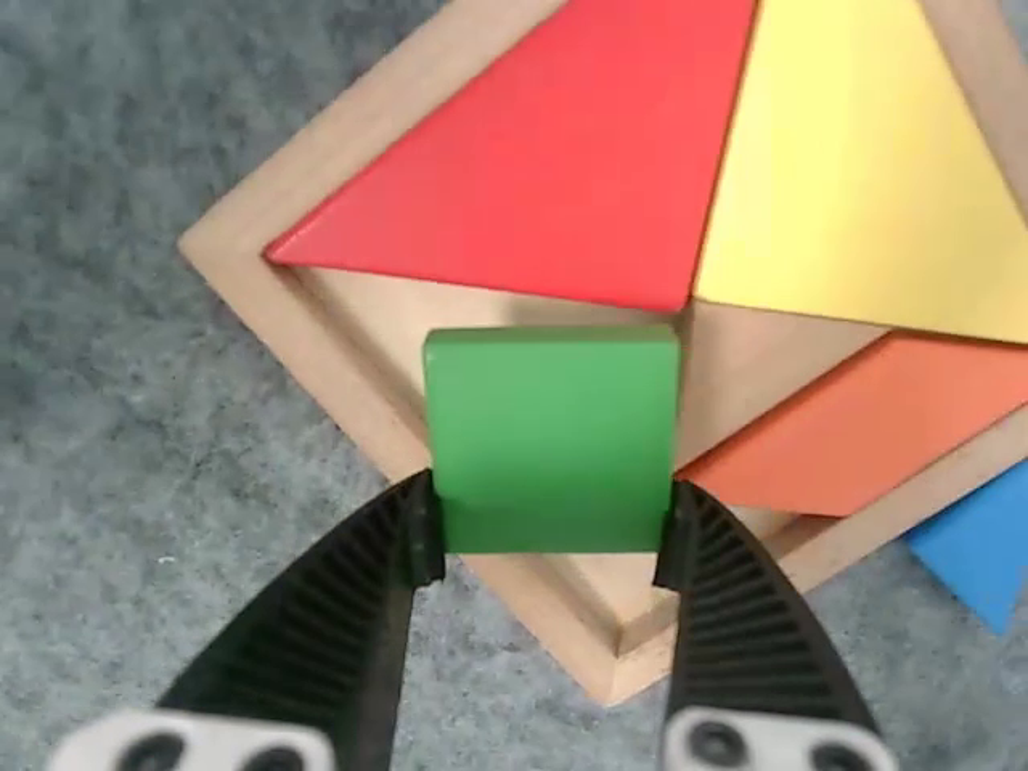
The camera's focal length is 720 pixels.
- what is distance between the green square at [553, 432] and the yellow triangle at [850, 175]
- 2.4 inches
- The green square at [553, 432] width?
- 1.5 inches
- What distance separates the red triangle at [546, 153] from the camera?
- 4.5 inches
